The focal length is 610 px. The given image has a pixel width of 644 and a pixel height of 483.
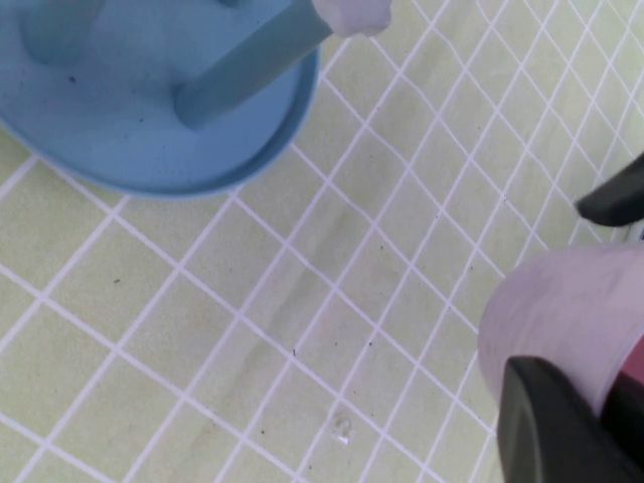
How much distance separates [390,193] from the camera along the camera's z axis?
0.39 metres

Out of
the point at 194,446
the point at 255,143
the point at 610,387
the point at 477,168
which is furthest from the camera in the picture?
the point at 477,168

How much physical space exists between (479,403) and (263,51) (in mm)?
282

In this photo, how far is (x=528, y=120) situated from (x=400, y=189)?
0.15 meters

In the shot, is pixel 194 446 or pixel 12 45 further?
pixel 194 446

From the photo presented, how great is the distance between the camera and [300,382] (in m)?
0.34

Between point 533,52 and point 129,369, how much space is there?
392 mm

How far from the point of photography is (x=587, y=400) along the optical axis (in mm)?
99

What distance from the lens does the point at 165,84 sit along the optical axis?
311mm

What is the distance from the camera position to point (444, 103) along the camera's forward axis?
42.7 cm

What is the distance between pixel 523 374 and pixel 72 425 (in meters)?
0.23

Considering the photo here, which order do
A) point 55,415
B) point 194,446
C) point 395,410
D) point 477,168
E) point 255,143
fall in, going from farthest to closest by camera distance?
1. point 477,168
2. point 395,410
3. point 255,143
4. point 194,446
5. point 55,415

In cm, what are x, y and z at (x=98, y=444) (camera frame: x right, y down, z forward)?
(-10.1, 8.8, 27.5)

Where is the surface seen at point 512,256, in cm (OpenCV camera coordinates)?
(13.9, 0.6, 45.0)

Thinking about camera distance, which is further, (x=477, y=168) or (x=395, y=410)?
(x=477, y=168)

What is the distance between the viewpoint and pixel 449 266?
16.20 inches

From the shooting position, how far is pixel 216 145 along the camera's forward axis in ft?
1.06

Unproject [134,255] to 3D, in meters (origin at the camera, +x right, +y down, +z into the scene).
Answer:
(-0.090, 0.004, 0.294)

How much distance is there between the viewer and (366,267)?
371 mm

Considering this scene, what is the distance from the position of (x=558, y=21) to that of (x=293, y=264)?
0.34m

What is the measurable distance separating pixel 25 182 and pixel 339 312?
17.7 centimetres

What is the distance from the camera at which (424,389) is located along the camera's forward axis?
1.271 ft

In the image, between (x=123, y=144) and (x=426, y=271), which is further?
(x=426, y=271)
